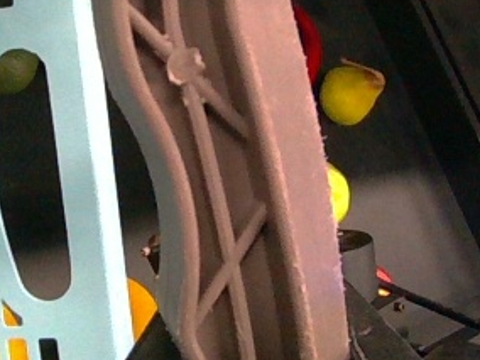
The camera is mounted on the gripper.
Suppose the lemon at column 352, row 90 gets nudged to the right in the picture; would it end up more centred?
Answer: no
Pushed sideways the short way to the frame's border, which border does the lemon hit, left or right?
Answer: right
